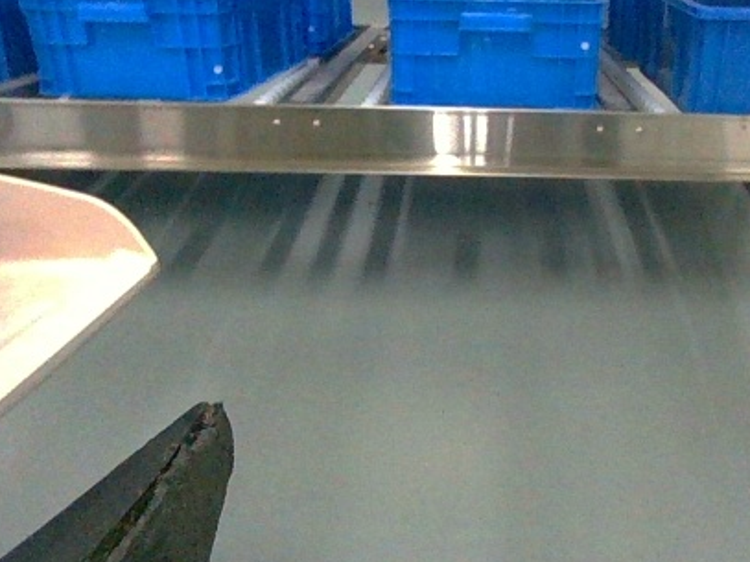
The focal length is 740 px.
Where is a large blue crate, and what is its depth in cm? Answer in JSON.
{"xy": [174, 35], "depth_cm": 109.9}
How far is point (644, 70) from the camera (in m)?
1.416
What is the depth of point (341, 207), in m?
1.606
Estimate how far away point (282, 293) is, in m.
1.323
